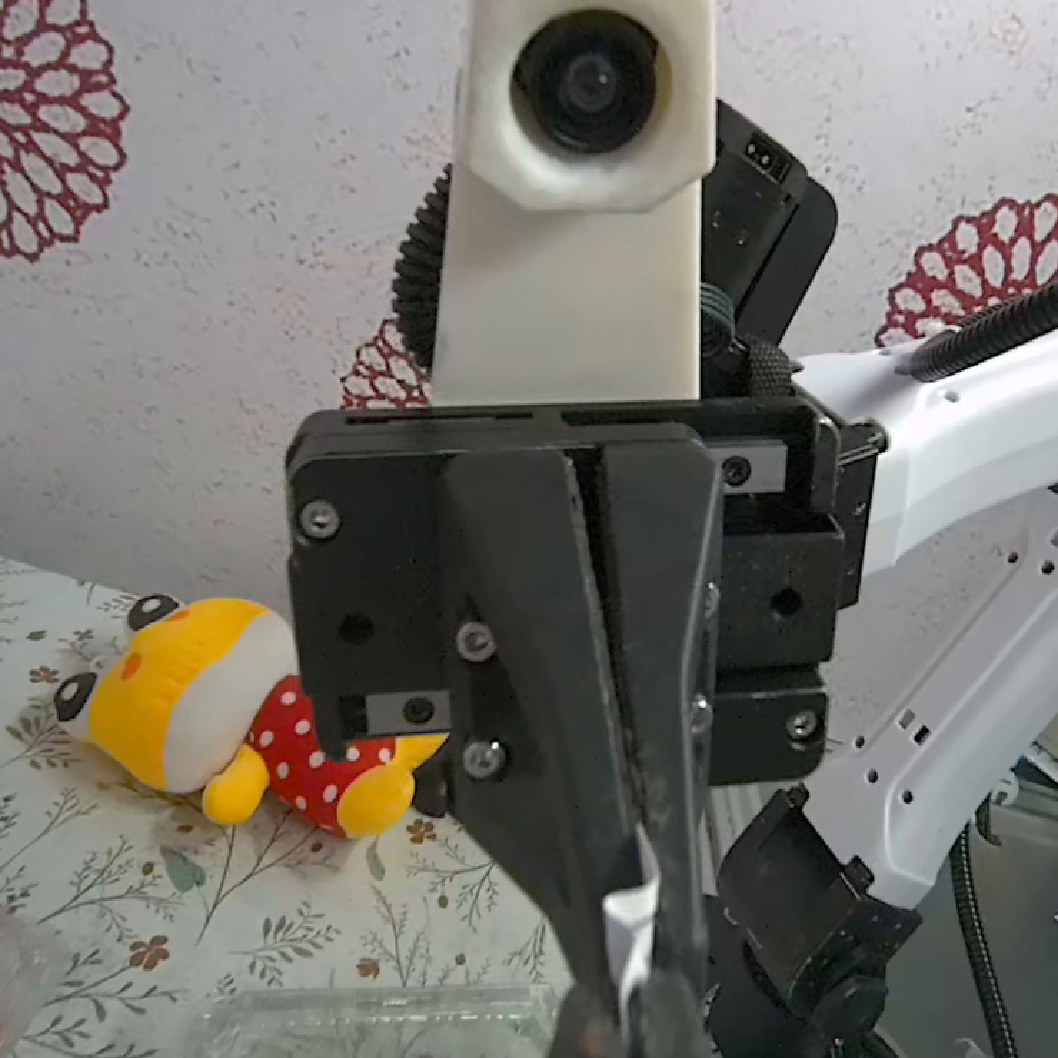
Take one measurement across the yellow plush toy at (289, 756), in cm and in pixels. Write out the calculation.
Real span: about 17.0 cm
Edges: (131, 643), (389, 827)
Span in pixels = sqrt((389 - 131)^2 + (827 - 643)^2) = 317 px
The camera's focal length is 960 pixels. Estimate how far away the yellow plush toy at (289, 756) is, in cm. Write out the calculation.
Depth = focal length * real span / span in pixels = 960 * 17.0 / 317 = 51.5 cm
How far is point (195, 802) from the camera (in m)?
0.537
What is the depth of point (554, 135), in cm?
13.8
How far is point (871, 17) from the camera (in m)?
0.601
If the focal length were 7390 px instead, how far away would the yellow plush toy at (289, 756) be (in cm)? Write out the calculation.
Depth = focal length * real span / span in pixels = 7390 * 17.0 / 317 = 396.3 cm
